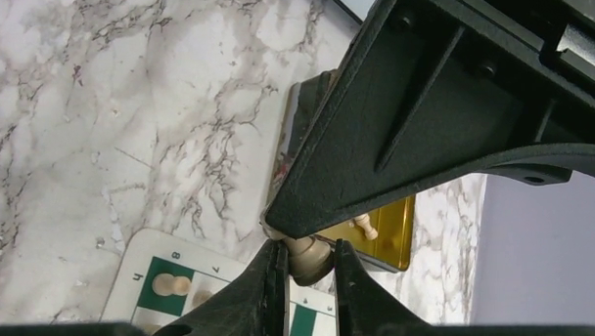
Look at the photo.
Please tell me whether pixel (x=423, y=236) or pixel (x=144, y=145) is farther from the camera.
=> pixel (x=423, y=236)
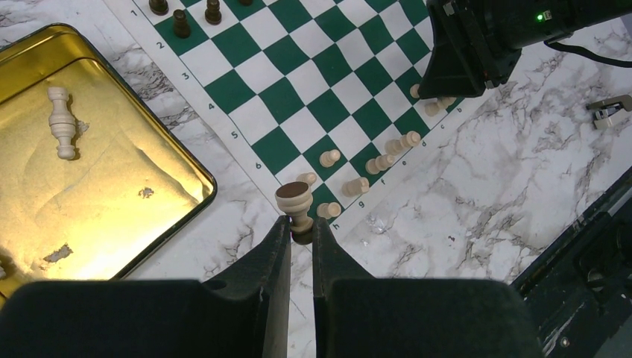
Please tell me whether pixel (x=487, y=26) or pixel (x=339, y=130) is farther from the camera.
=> pixel (x=339, y=130)
